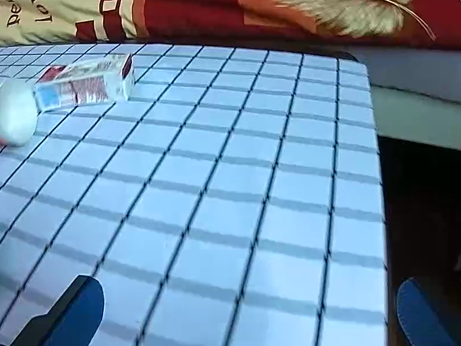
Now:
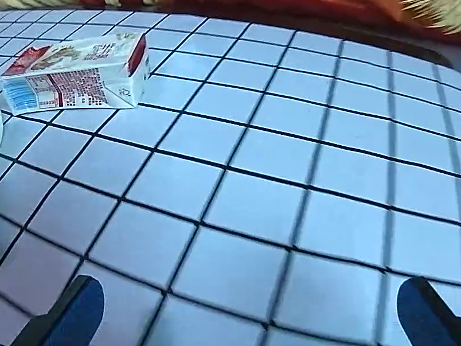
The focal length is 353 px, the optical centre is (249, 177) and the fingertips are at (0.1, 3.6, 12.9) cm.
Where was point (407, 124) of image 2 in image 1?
[305, 105]
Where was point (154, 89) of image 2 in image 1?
[138, 91]
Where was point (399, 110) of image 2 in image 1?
[301, 91]
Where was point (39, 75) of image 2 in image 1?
[63, 82]
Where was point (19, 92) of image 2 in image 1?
[47, 95]
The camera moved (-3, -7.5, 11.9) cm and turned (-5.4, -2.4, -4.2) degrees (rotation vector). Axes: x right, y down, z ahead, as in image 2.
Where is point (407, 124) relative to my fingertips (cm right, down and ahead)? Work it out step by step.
In image 1: (305, 105)
Lens distortion: too large to triangulate
Depth by eye ≈ 22.6 cm
Right of the camera ≈ 11.0 cm
Down from the camera ≈ -3.7 cm
Offset = (right, down, depth) − fingertips = (11.0, -3.7, 22.6) − (0.1, 3.6, 12.9) = (10.9, -7.3, 9.7) cm
Between the fingers? no
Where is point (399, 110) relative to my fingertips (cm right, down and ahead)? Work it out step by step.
In image 1: (301, 91)
Lens distortion: too large to triangulate
Depth by eye ≈ 23.6 cm
Right of the camera ≈ 10.9 cm
Down from the camera ≈ -4.8 cm
Offset = (right, down, depth) − fingertips = (10.9, -4.8, 23.6) − (0.1, 3.6, 12.9) = (10.8, -8.4, 10.7) cm
Between the fingers? no
